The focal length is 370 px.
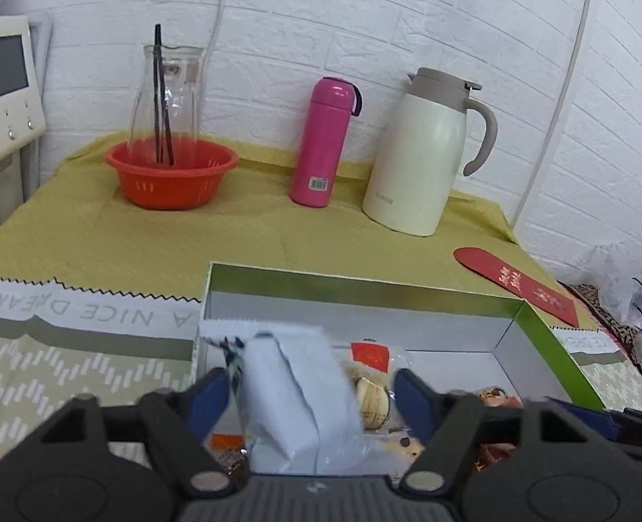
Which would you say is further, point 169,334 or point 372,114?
point 372,114

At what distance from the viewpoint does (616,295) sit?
2.397 feet

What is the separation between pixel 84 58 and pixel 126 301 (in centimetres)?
45.3

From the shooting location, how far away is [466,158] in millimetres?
645

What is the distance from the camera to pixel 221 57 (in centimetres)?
49.0

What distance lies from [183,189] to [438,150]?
1.182 ft

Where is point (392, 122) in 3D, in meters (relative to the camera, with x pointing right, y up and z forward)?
(0.111, 0.216, 0.532)

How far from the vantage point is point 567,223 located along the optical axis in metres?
0.765

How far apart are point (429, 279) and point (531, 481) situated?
0.417m

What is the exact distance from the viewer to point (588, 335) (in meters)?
0.427

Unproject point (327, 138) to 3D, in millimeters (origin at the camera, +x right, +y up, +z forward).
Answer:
(9, 180, 517)

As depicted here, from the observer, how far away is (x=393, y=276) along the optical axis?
433 millimetres

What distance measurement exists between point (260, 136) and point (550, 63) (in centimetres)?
59.7

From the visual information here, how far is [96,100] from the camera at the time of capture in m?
0.476

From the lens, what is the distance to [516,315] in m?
0.311

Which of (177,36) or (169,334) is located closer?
(169,334)

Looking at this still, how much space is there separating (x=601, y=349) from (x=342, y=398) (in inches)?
18.89

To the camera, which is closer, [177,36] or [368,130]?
[177,36]

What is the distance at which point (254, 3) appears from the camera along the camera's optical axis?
45.3 centimetres

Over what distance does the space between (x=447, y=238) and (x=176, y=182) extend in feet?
1.418

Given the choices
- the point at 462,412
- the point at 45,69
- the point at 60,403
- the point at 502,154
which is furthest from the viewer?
the point at 502,154

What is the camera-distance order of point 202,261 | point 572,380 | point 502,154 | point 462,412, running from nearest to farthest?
1. point 462,412
2. point 572,380
3. point 202,261
4. point 502,154

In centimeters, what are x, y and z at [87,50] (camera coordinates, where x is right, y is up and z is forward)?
(-37.2, 34.7, 42.8)
